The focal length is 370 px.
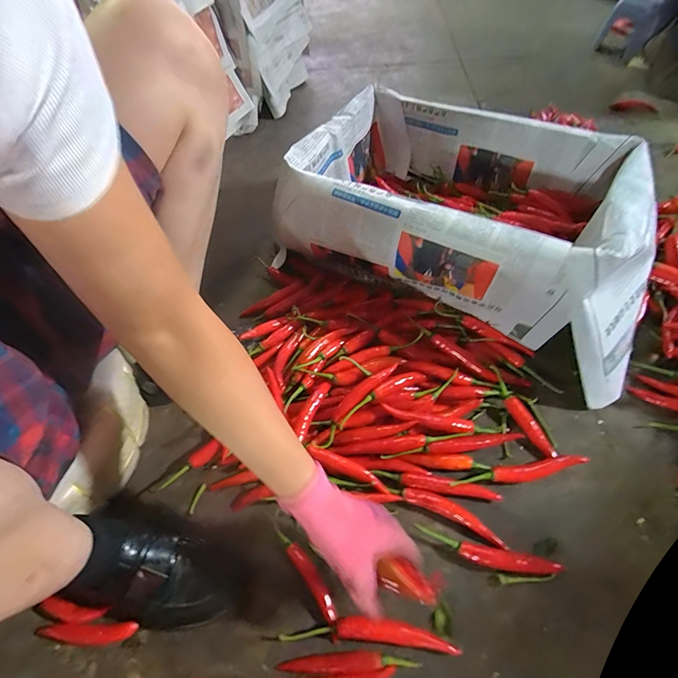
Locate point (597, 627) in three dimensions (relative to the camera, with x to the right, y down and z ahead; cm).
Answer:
(27.8, 31.0, 39.8)

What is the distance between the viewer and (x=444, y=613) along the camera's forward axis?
0.411 metres

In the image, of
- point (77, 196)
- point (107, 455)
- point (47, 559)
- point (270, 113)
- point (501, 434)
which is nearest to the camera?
point (77, 196)

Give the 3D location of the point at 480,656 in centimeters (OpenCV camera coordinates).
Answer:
(14.8, 33.3, 38.9)

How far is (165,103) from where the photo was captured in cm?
34.2

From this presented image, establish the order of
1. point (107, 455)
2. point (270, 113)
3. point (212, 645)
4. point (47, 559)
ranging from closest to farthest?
point (47, 559)
point (212, 645)
point (107, 455)
point (270, 113)

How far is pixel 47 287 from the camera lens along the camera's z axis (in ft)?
1.173

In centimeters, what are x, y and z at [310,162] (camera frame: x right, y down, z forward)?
(-4.6, -28.4, 59.9)

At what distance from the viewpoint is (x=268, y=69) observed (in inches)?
42.35

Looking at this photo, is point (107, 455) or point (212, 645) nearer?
point (212, 645)

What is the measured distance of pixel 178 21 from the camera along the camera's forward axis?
325 millimetres

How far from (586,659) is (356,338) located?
44.3 cm

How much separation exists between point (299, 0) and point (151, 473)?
1.409 metres

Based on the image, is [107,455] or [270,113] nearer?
[107,455]

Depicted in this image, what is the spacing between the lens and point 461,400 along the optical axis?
0.531 meters

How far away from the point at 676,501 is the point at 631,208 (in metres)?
0.365

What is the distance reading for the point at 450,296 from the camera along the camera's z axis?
57.4cm

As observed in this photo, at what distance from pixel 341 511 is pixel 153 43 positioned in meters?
0.445

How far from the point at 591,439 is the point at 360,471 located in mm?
326

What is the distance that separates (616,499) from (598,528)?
48 mm

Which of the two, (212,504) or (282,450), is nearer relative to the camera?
(282,450)

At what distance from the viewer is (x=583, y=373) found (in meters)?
0.511

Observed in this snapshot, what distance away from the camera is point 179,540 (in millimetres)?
426
